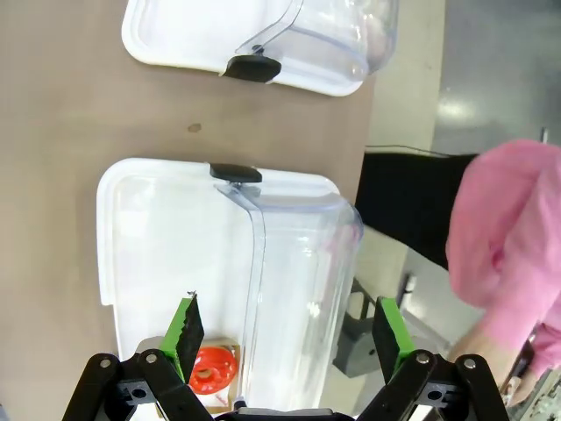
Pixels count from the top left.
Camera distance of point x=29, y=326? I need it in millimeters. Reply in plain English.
From where the picture was taken, point x=29, y=326 is about 330 millimeters away.
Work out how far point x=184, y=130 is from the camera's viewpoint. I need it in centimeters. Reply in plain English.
The range from the camera to point x=184, y=130 is 35.1 centimeters.
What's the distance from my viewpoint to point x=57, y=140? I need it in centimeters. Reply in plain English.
The camera sees point x=57, y=140 at a depth of 29.9 centimeters.
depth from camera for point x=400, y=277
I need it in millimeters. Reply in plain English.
The camera is separated from point x=400, y=277 by 1800 millimeters.
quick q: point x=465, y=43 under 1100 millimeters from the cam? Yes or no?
No.
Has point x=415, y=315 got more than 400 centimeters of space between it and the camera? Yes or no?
No.
